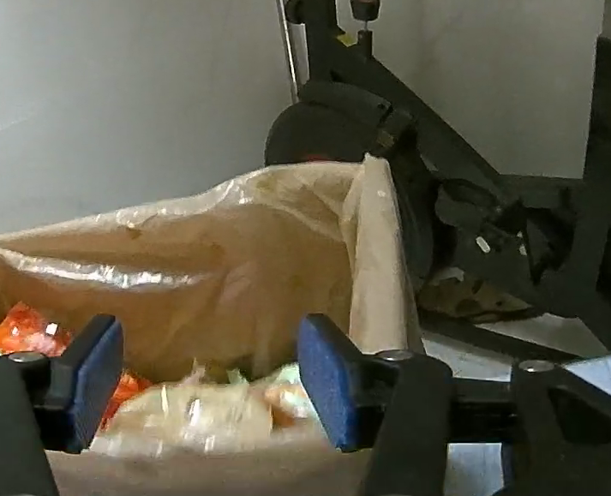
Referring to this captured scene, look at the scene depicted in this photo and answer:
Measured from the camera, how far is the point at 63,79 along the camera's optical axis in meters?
1.193

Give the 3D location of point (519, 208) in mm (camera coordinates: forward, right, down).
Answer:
(871, 304, -49)

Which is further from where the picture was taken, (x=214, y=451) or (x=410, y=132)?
(x=410, y=132)

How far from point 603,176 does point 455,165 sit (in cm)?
27.3

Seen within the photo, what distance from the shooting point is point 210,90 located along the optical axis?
1425mm

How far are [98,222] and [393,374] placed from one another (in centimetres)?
31.5

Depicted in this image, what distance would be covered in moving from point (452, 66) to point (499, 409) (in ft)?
4.293

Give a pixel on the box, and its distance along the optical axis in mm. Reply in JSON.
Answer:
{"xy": [212, 473], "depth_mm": 174}

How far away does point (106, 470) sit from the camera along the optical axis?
7.10 inches

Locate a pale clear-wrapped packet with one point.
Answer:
(204, 417)

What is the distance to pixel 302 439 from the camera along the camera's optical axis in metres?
0.172

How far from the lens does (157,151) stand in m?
1.362

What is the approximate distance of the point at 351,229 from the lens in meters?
0.343

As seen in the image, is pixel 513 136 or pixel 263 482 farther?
pixel 513 136

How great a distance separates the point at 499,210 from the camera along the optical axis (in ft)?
2.803

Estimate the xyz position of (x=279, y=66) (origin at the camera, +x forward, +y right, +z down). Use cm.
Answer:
(153.9, -5.9, -44.7)

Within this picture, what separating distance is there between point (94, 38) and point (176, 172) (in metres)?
0.352

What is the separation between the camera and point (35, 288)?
40.3 centimetres

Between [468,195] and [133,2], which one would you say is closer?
[468,195]
